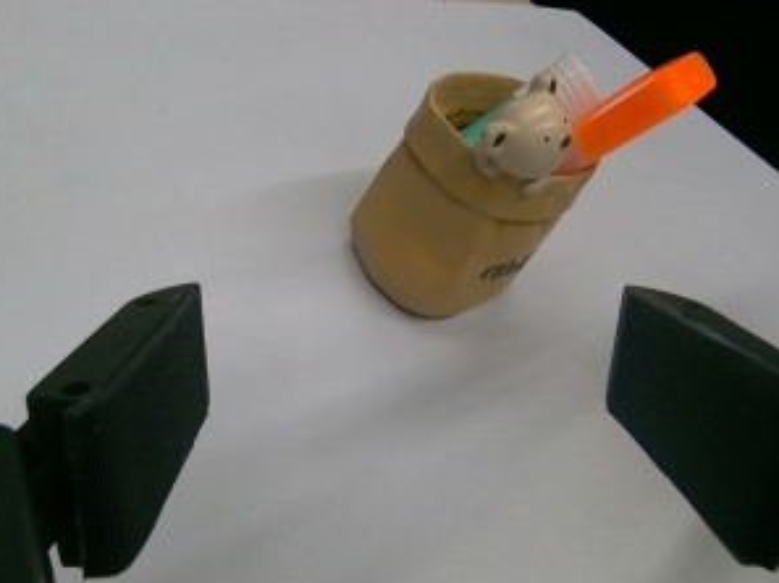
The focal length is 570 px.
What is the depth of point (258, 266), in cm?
23.5
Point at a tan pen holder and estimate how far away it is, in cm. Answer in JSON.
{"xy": [452, 229], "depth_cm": 21.3}
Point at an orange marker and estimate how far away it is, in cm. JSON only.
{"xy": [680, 82], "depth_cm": 17.8}
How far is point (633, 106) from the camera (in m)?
0.19
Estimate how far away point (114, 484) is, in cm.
7.1
